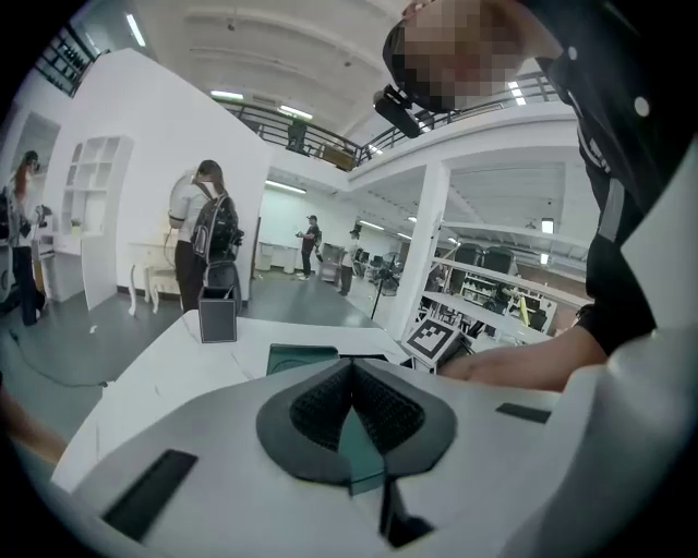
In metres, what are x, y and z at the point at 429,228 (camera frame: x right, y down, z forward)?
(0.908, -0.569, 1.771)

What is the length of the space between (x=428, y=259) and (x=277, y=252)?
393.8 centimetres

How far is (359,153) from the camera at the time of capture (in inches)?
145.38

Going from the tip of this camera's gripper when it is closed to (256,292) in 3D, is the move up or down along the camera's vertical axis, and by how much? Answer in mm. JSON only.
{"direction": "down", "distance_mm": 213}

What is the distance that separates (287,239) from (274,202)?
3.568ft

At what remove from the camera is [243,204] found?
5.386 ft

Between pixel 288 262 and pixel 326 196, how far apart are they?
7.393 feet

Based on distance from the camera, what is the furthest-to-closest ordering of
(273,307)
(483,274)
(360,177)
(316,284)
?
(316,284) > (360,177) > (273,307) > (483,274)

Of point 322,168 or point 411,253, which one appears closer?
point 411,253

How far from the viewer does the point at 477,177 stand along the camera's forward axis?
76.65 inches

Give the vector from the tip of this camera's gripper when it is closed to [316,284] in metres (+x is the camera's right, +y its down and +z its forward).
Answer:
(-0.865, 0.146, 3.929)

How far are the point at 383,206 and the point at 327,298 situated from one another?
3.242 metres

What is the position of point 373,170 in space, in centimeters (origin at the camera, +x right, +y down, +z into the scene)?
(42.2, -201.8, 277.7)

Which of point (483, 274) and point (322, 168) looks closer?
point (483, 274)

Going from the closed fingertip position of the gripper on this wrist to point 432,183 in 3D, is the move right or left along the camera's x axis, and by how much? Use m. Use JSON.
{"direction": "right", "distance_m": 0.974}

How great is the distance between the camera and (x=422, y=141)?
1708mm

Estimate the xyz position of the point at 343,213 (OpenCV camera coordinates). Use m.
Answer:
(-0.259, -2.033, 5.005)

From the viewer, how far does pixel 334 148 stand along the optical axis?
3349mm

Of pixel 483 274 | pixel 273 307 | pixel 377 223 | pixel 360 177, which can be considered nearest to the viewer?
pixel 483 274

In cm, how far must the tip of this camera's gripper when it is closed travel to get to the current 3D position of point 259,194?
221.3

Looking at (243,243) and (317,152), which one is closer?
(243,243)

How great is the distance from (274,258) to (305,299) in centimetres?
218.6

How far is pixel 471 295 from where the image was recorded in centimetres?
547.1

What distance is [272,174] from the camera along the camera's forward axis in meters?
3.370

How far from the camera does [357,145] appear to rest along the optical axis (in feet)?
11.324

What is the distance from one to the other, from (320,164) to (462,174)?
9.146ft

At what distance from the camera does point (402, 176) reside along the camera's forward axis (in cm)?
229.8
